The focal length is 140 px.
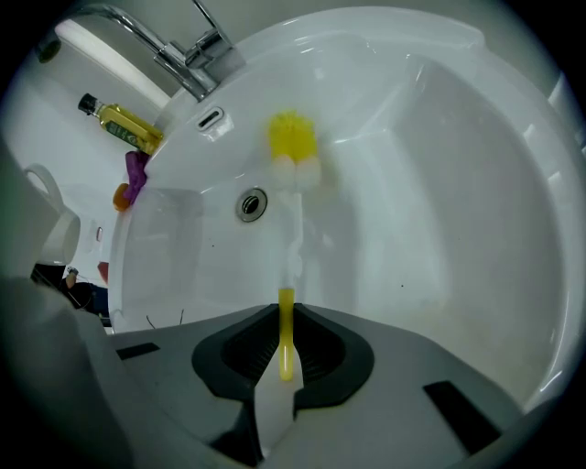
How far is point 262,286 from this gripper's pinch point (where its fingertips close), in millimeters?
102

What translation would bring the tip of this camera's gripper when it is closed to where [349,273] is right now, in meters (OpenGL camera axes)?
(0.078, 0.004, -0.053)

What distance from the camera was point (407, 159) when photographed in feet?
0.454

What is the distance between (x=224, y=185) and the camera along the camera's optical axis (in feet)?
0.844

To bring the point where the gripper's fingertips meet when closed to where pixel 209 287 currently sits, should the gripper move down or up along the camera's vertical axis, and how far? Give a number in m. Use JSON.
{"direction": "down", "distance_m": 0.046}

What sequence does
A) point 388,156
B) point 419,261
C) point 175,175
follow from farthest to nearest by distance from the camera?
point 175,175, point 388,156, point 419,261

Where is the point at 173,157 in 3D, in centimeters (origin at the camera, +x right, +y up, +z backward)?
(-22.5, 14.7, -19.5)

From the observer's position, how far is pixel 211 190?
0.883 feet

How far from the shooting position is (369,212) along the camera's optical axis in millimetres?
162

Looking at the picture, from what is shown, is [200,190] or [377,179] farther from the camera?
[200,190]

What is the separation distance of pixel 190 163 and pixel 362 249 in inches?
12.84

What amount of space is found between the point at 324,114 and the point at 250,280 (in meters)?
0.268

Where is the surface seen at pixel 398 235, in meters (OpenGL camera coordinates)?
(0.127, -0.002, -0.141)

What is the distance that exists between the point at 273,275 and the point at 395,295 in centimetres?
16.2

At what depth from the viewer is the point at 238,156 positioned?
0.213m

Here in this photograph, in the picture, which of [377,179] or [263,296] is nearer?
[377,179]

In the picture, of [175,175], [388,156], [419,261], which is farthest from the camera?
[175,175]

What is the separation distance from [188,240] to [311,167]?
0.291 metres

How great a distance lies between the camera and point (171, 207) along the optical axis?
0.293m

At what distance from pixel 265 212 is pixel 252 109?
0.153 m

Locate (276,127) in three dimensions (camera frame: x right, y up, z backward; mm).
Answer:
(-23, 155, -172)

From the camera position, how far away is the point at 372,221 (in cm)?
15.9

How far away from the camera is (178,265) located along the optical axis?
0.838 ft

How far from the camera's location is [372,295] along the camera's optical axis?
14.4 centimetres

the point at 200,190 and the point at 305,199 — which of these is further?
the point at 200,190

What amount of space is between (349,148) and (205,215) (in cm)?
29.4

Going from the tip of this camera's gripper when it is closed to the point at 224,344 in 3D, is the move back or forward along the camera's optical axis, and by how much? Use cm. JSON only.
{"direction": "back", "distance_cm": 5.5}
